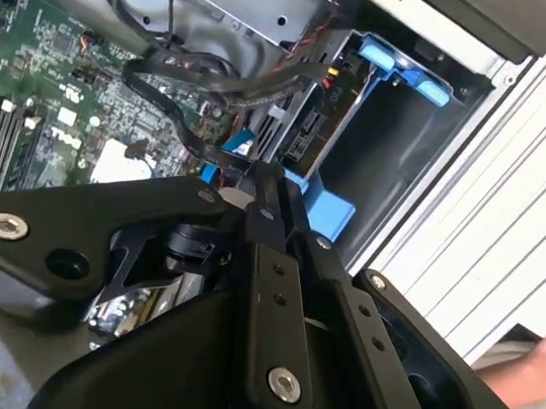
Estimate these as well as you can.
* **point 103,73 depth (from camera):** 31.5 cm
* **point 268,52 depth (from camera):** 32.4 cm
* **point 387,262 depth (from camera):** 41.5 cm
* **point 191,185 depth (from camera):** 11.3 cm
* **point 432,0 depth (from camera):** 16.6 cm
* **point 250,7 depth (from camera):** 22.8 cm
